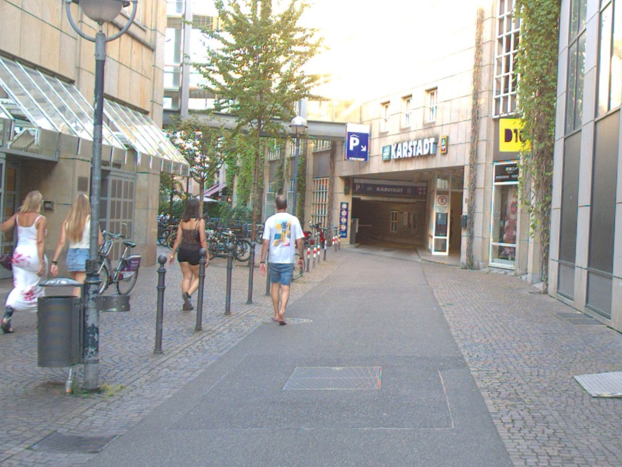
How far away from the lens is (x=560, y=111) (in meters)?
18.1

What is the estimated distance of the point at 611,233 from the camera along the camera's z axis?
1324 centimetres

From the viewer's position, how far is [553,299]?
55.4ft

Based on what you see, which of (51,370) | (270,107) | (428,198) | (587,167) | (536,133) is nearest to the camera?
(51,370)

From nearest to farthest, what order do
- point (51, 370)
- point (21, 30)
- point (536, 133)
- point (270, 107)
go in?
point (51, 370) < point (21, 30) < point (536, 133) < point (270, 107)

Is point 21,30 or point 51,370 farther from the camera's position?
point 21,30

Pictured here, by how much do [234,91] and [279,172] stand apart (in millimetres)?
25186

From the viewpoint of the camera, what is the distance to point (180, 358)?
1006 cm

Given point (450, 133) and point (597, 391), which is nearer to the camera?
point (597, 391)

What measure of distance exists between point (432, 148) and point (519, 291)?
518 inches

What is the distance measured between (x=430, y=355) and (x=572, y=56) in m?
9.67

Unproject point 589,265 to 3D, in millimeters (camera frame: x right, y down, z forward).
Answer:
(4664, 514, 14656)

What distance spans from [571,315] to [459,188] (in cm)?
2097

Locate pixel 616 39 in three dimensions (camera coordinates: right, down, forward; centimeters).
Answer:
(477, -288, 1355)

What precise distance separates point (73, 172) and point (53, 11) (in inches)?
124

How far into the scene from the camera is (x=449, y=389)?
8.07 metres

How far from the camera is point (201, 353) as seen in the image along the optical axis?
1054 cm

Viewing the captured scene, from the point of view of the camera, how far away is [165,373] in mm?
9223

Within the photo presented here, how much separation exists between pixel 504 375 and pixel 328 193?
1460 inches

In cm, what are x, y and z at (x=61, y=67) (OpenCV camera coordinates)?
(-484, -307, 1787)

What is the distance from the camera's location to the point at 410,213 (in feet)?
155

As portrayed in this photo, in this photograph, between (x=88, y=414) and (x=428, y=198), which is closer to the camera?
(x=88, y=414)

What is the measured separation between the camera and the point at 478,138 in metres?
28.4
